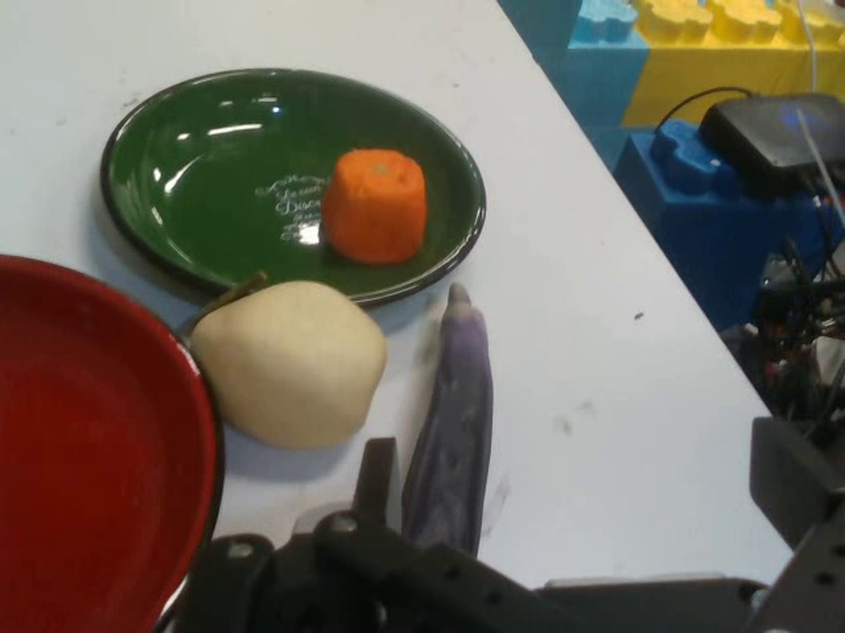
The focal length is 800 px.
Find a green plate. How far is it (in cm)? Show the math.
Pixel: (215, 172)
Edge pixels: (102, 167), (484, 201)
Size in the image = √((484 − 102)² + (201 − 167)²) = 384 px
Real size ≈ 22.0 cm
Depth = focal length × real size / size in the image = 800 × 22.0 / 384 = 45.8 cm
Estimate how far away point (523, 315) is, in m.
0.475
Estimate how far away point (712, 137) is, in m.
1.053
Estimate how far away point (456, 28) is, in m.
0.709
